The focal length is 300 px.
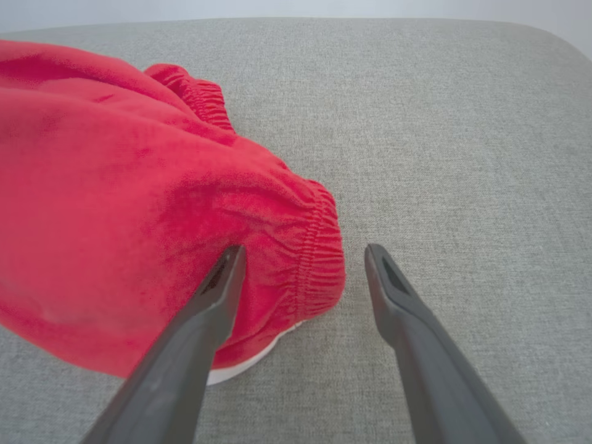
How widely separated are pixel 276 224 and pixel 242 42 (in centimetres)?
22.4

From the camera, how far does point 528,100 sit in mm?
212

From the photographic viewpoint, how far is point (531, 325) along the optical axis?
5.01 inches

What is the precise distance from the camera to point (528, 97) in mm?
215

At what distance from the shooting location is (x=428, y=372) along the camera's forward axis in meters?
0.063

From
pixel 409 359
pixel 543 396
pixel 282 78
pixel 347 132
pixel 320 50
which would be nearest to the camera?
pixel 409 359

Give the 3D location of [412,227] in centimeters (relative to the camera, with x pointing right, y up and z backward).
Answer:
(5.9, -0.3, -15.2)

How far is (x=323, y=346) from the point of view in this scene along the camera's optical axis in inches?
4.97

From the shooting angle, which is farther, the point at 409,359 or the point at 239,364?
the point at 239,364

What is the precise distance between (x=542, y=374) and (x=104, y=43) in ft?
1.258

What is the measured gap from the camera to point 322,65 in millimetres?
233

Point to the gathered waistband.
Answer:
[320,246]

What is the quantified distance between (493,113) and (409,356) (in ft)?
0.666

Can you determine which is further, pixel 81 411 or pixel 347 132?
pixel 347 132

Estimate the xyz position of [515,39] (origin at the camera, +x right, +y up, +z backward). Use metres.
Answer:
(0.215, 0.179, -0.278)

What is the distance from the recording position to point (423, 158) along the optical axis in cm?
17.6

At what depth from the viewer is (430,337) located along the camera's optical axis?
0.069 m

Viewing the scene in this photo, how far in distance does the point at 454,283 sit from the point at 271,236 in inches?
3.57
